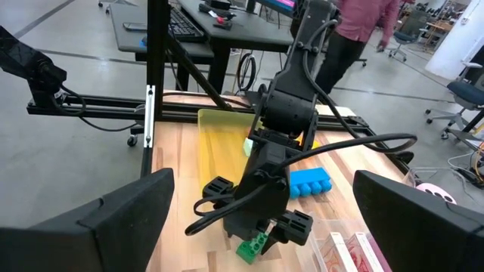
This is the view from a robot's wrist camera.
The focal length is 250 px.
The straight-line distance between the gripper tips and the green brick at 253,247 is 356 millimeters.
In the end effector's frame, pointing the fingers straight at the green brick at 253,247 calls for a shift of 9 millimeters to the right and 270 millimeters down.
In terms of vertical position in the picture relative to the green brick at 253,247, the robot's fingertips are further up.
